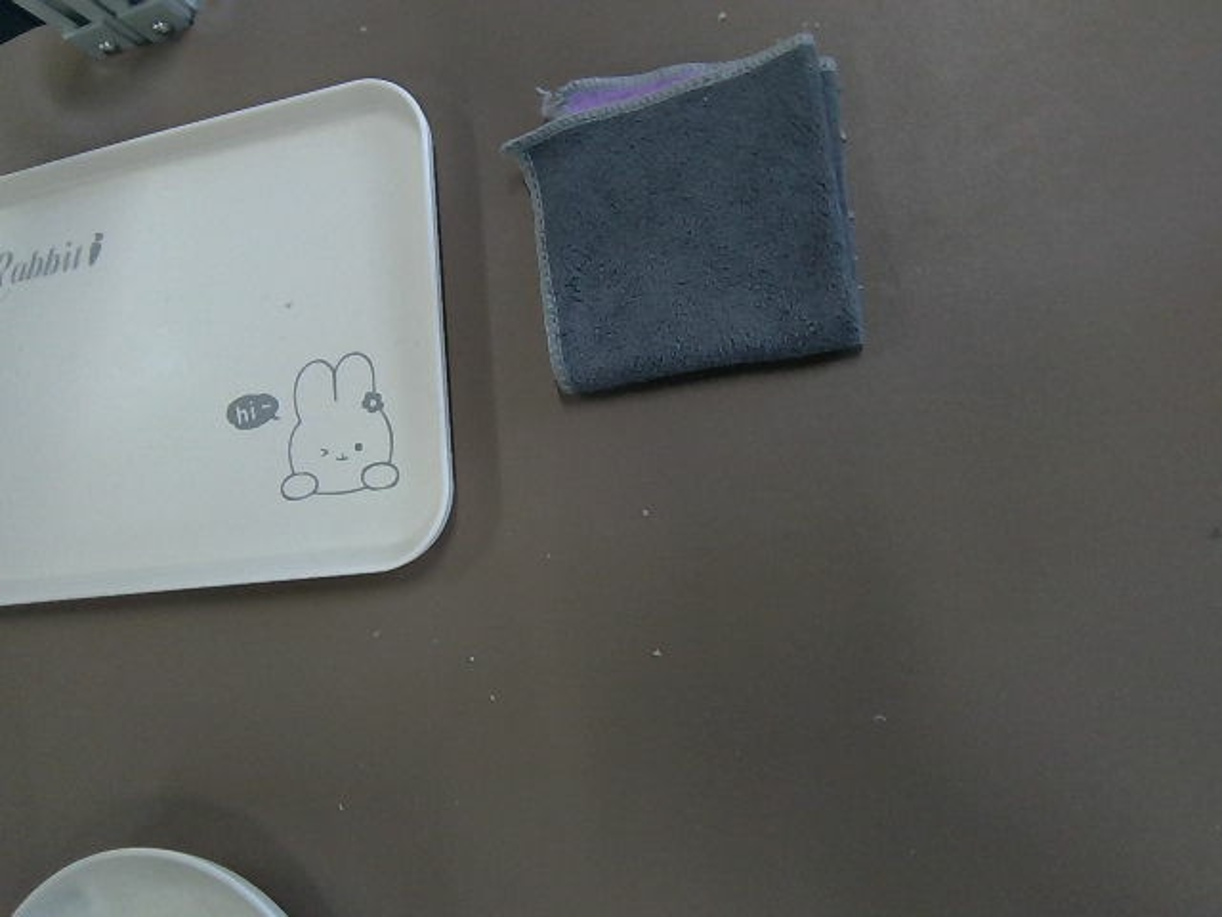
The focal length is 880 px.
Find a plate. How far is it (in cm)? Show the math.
Location: (226, 409)
Edges: (201, 123), (229, 582)
Apparent size = sqrt((229 - 201)**2 + (582 - 123)**2) = 460 px
Real size ~ 22.7 cm
Depth = focal length * real size / apparent size = 880 * 22.7 / 460 = 43.4 cm
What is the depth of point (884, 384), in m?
0.335
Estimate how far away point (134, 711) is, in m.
0.418
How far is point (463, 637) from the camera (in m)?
0.374
